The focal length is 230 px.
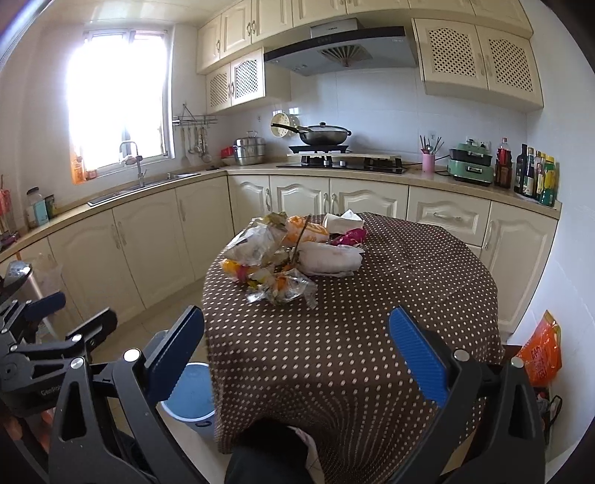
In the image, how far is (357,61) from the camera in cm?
113.6

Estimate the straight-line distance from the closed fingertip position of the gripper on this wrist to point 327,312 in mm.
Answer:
174

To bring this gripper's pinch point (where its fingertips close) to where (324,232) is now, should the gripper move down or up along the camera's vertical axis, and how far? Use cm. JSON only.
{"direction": "up", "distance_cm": 5.5}

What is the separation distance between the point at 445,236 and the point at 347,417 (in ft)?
1.571

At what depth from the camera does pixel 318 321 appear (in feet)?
0.904

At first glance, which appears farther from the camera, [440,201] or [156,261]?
[156,261]

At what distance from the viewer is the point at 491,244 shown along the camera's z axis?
765mm

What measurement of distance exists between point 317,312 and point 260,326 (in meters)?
0.076

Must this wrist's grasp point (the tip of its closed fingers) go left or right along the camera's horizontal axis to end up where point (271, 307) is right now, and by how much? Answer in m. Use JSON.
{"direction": "left", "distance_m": 0.036}

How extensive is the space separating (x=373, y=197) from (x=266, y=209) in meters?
0.703

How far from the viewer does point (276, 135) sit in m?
1.859

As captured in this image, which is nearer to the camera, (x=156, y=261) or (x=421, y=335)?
(x=421, y=335)

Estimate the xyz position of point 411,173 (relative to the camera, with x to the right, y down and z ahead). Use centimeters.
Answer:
(59.3, -35.4, 104.3)

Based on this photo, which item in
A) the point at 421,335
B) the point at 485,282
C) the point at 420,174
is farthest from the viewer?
the point at 420,174

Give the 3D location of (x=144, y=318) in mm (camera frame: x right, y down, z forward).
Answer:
(-982, 489, 1185)

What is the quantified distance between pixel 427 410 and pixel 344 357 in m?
0.133

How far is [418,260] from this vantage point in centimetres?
40.0

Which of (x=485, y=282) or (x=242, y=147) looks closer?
(x=485, y=282)

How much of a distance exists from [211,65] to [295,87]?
800mm

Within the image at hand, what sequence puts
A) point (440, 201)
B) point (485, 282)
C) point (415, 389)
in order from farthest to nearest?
1. point (440, 201)
2. point (485, 282)
3. point (415, 389)

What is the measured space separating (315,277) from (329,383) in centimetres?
19.1

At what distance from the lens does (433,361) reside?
0.223 feet

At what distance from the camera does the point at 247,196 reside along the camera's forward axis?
1536mm

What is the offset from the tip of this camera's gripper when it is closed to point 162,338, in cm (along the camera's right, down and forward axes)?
(-6.0, 0.6, -4.7)

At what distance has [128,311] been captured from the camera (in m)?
1.080

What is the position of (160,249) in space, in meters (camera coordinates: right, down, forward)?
(-0.837, 0.044, 1.236)

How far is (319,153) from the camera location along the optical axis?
1.292m
